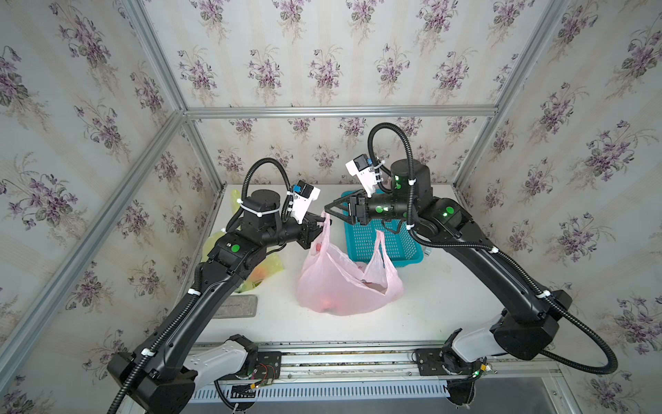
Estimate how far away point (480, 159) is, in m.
1.110
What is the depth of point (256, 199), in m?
0.483
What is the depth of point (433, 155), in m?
1.153
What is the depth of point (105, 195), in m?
0.646
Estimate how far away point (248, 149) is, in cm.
110.3
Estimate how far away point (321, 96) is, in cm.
95.2
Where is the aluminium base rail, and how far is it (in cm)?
(356, 363), 75.6 cm
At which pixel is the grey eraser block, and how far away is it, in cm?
(232, 306), 82.0 cm
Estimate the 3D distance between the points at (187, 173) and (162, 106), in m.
0.252
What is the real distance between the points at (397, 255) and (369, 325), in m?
0.288
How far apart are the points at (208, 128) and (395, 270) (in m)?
0.907
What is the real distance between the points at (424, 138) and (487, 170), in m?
0.298
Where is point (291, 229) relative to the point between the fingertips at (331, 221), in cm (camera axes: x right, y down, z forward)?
-8.8, 1.3, -9.1
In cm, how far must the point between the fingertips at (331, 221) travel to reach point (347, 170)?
15.5
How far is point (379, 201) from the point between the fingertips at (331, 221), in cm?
15.9
